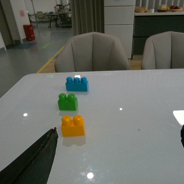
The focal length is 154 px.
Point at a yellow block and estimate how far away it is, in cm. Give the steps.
Position in the image: (73, 127)
Opposite edges: (61, 126), (84, 125)
Apparent size = sqrt((84 - 61)^2 + (126 - 125)^2) = 23 px
Physical size: about 6.5 cm
Depth = focal length * physical size / apparent size = 154 * 6.5 / 23 = 43.5 cm
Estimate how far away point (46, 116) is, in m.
0.533
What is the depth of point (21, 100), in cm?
63.8
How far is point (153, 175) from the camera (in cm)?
34.1
